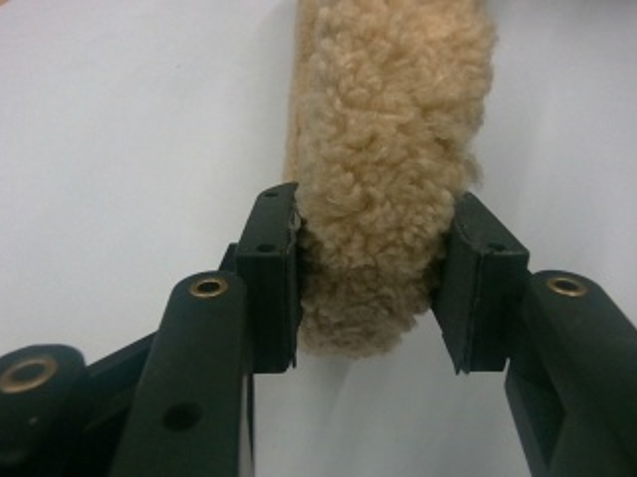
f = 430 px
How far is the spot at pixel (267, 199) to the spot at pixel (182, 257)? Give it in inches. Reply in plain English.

The Euclidean distance from the spot at pixel (267, 199) to the spot at pixel (182, 257) measures 3.9 in.

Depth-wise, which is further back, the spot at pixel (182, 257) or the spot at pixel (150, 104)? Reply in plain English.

For the spot at pixel (182, 257) versus the spot at pixel (150, 104), the deeper object is the spot at pixel (150, 104).

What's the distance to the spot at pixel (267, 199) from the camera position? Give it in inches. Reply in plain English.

Relative to the camera, the spot at pixel (267, 199) sits at a depth of 4.3 in.

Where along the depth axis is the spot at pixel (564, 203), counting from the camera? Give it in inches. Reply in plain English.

The spot at pixel (564, 203) is at a depth of 7.3 in.

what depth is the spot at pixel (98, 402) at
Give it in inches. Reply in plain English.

The camera is separated from the spot at pixel (98, 402) by 2.7 in.

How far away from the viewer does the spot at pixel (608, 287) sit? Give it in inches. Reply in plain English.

The depth of the spot at pixel (608, 287) is 6.4 in.

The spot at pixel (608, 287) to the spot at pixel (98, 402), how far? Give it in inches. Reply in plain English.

The actual distance between the spot at pixel (608, 287) and the spot at pixel (98, 402) is close to 6.8 in.

